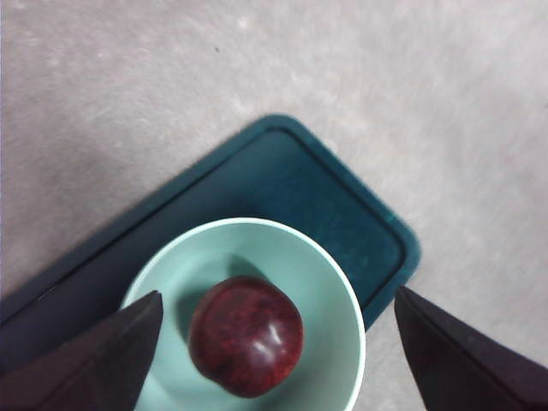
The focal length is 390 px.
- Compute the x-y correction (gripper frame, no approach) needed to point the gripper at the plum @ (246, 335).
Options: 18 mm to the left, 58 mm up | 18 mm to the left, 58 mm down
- 18 mm to the left, 58 mm down
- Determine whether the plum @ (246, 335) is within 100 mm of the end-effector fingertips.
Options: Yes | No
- Yes
